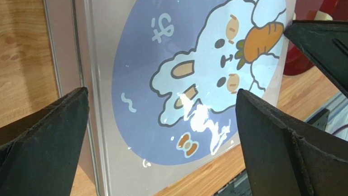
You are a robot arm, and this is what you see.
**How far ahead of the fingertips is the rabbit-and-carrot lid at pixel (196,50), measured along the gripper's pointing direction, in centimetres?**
4.5 centimetres

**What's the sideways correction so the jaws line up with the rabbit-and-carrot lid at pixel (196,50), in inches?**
Right: 0.9 inches

